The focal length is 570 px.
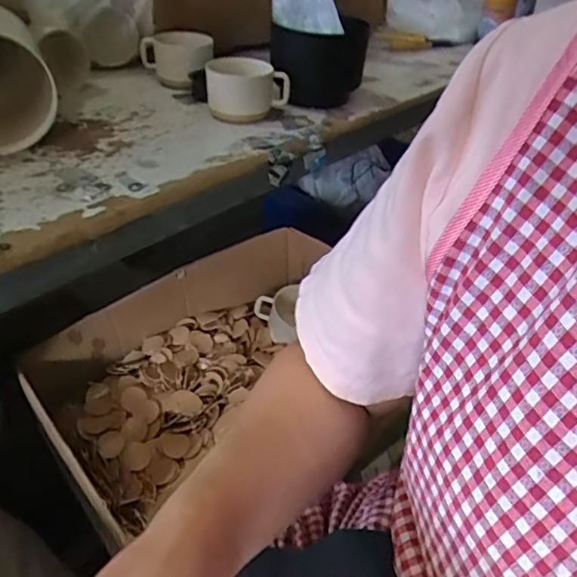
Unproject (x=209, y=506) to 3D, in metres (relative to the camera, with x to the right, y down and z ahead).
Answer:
(-0.035, 0.096, 0.249)

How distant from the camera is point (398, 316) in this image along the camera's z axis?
0.313 meters

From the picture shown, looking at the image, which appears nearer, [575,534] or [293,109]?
[575,534]

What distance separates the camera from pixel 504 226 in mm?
236

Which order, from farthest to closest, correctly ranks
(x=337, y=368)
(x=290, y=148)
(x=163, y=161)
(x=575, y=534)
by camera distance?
(x=290, y=148) > (x=163, y=161) > (x=337, y=368) > (x=575, y=534)

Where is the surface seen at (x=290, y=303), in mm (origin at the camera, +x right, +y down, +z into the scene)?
(3, 21, 821)

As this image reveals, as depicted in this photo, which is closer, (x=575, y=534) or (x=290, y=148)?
(x=575, y=534)

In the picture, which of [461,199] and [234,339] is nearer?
[461,199]

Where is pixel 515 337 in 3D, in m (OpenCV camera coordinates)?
(0.092, 0.020, 0.230)

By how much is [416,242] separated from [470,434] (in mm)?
100

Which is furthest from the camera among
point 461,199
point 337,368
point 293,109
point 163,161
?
point 293,109

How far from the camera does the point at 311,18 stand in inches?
32.04

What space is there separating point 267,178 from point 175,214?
0.151m

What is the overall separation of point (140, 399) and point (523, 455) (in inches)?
21.73

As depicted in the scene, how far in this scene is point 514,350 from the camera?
22.3cm

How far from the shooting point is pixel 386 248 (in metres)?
0.296

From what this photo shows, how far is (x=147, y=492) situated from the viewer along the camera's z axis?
2.002 ft

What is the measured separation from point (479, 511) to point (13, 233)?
18.17 inches

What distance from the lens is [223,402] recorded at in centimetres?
69.9

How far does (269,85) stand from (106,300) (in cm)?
39.0

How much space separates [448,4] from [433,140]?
115.1cm

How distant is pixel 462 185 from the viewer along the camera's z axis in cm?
25.7

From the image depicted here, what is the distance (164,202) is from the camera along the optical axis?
1.961ft
